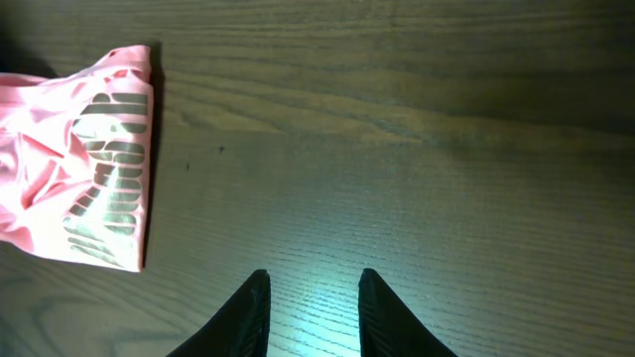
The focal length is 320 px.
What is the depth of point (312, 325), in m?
0.239
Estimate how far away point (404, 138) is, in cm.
22.4
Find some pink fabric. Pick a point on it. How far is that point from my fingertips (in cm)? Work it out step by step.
Where the fingertips would meet: at (313, 295), depth ≈ 9.5 cm
Pink fabric: at (75, 119), depth ≈ 30.6 cm
Ahead = object depth - fingertip depth = 30.6 - 9.5 = 21.1 cm
Right of the fingertips ≈ -22.9 cm
Down from the fingertips ≈ -9.0 cm
Total distance = sqrt(ahead^2 + right^2 + down^2) = sqrt(21.1^2 + (-22.9)^2 + (-9.0)^2) = 32.4 cm
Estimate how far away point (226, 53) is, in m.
0.280
